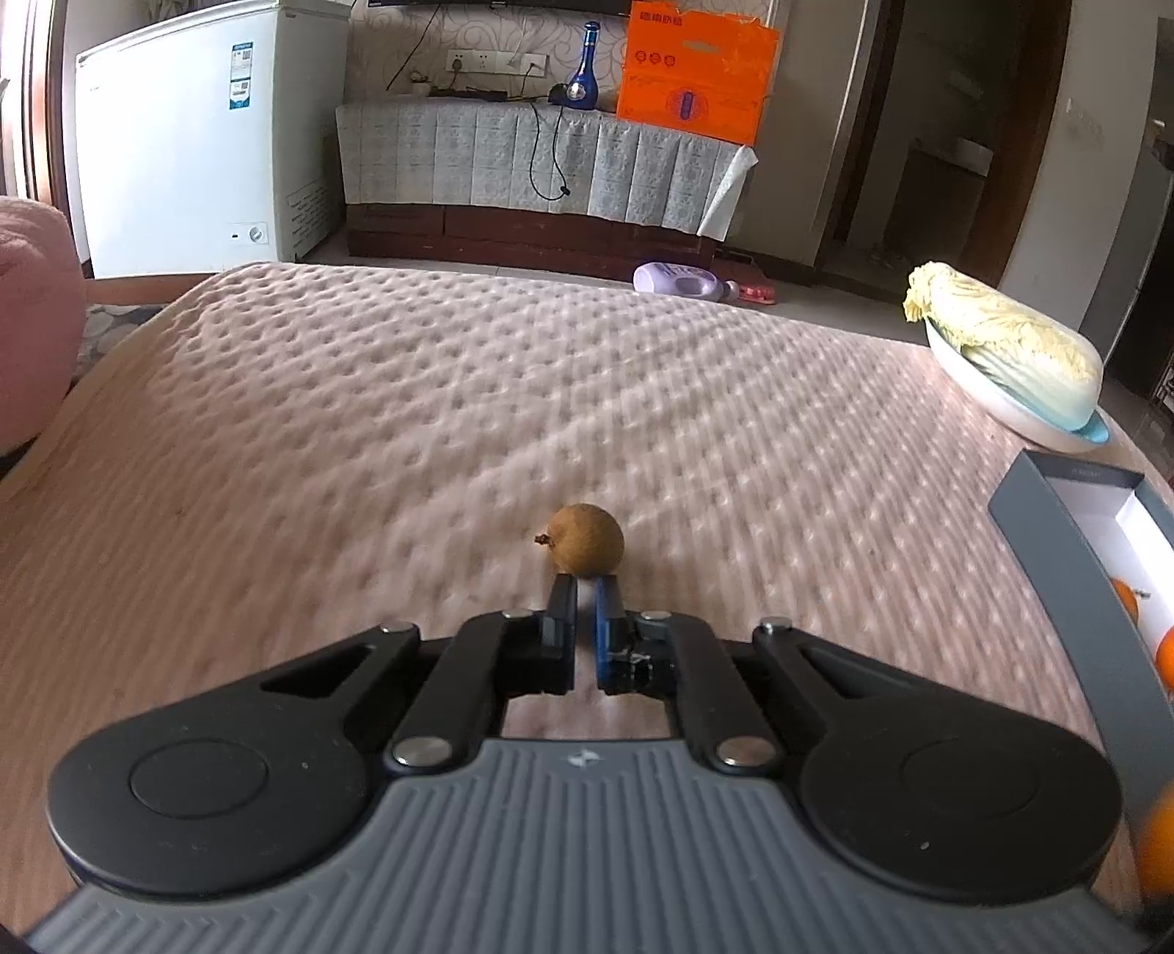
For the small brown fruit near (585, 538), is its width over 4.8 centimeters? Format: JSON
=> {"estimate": false}
